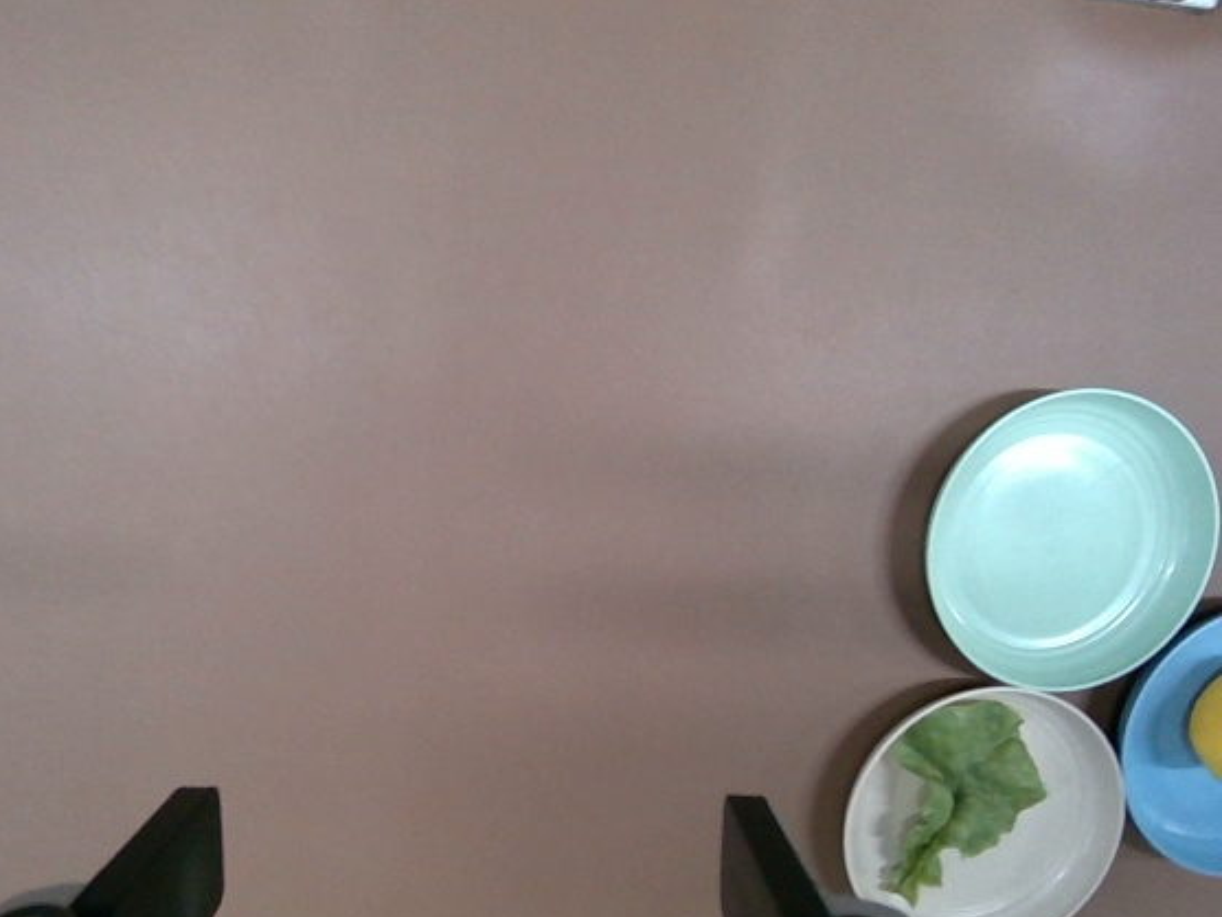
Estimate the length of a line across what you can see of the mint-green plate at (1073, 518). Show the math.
Real span ≈ 19.6 cm
Edges: (962, 650), (1184, 428)
Apparent span = √((1184 − 962)² + (650 − 428)²) = 314 px
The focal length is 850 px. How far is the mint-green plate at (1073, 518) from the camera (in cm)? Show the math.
Distance from the camera = focal length × real span / apparent span = 850 × 19.6 / 314 = 53.1 cm
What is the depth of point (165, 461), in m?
0.507
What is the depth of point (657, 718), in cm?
55.9
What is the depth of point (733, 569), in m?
0.547
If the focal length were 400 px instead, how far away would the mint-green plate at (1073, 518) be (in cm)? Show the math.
Distance from the camera = focal length × real span / apparent span = 400 × 19.6 / 314 = 25.0 cm
